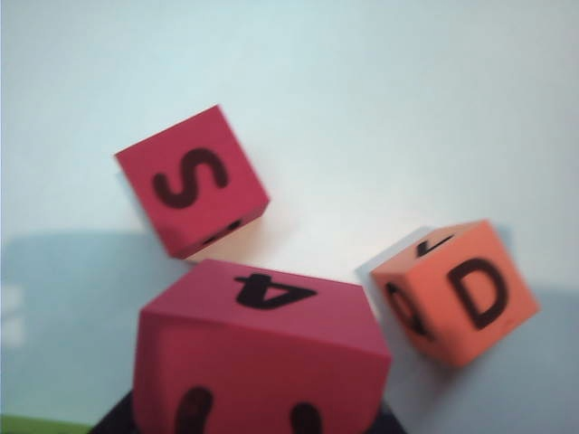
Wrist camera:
Q1. Can you tell how far the surface at 180,162 is from the camera, in millimeters? Return JSON.
A1. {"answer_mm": 178}

Q2. am i right that the surface at 432,154 is further from camera than the surface at 152,412
Return JSON.
A2. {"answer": true}

Q3. How far does the surface at 185,106 sit from the surface at 432,154, in millimeters? Return JSON.
A3. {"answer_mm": 150}

Q4. How far is the surface at 180,162 located from the surface at 244,318, in millimeters? Return JSON.
A4. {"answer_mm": 112}

Q5. Along the viewing direction, how far away is the surface at 185,106, in millimeters? Return JSON.
A5. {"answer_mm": 232}

Q6. From this vantage point, how far off is the surface at 226,37, in millimeters? Return JSON.
A6. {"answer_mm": 240}

Q7. Can you tell how far the surface at 111,376 is from the camera, in millimeters? Return JSON.
A7. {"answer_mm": 211}

Q8. What's the distance to the surface at 244,318 from the camera position, in millimeters? Return JSON.
A8. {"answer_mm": 84}

